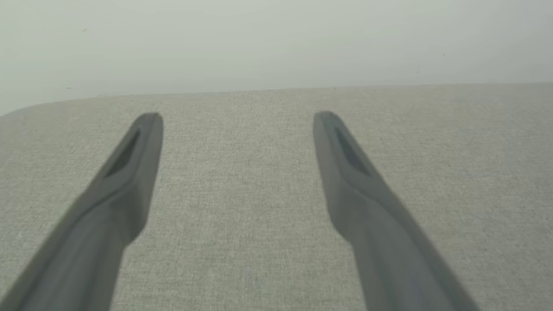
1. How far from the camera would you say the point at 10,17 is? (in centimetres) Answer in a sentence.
Along the camera's viewing axis, the point at 10,17 is 62.6 cm out.
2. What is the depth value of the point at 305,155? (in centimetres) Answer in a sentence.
Looking through the camera, the point at 305,155 is about 35.7 cm away.
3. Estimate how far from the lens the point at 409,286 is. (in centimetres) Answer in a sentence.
The distance from the camera to the point at 409,286 is 6.7 cm.
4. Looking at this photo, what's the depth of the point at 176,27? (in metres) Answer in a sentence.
The z-distance from the camera to the point at 176,27 is 0.632 m.
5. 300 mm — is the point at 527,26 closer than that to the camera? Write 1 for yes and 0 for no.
0
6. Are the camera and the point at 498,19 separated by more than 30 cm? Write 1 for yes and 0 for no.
1
